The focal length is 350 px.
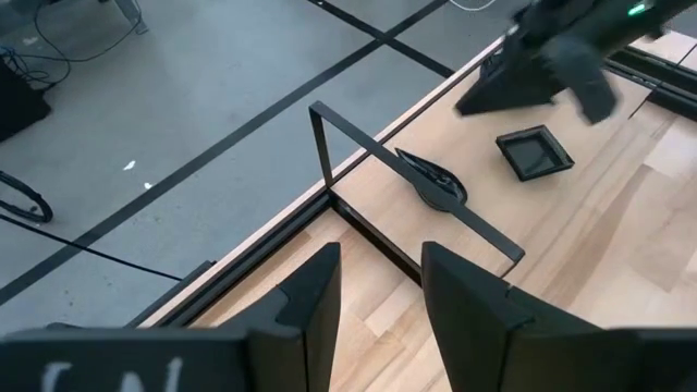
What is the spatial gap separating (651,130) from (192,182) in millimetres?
1525

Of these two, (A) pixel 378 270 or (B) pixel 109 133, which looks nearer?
(A) pixel 378 270

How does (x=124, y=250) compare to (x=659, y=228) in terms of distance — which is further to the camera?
(x=124, y=250)

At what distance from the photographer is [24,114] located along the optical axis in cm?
177.0

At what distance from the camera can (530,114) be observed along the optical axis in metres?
0.45

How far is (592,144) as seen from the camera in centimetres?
42.2

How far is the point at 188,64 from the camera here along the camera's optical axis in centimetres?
197.2

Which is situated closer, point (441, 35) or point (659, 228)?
point (659, 228)

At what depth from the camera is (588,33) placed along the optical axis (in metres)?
0.25

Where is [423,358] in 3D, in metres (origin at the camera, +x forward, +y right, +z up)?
(0.354, 0.072, -0.160)

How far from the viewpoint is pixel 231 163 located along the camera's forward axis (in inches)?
61.79

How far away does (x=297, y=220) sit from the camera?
0.43 meters

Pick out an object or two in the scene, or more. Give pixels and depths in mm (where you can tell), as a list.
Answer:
- teardrop plate [445, 180]
- square plate [535, 152]: 404 mm

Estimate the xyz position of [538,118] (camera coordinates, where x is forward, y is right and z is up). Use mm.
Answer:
(447, 239, 104)

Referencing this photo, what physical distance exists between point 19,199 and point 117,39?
3.865ft

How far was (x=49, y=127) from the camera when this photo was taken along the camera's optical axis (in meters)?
1.78

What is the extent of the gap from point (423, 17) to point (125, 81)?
1.73 meters

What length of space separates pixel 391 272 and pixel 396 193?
91 mm
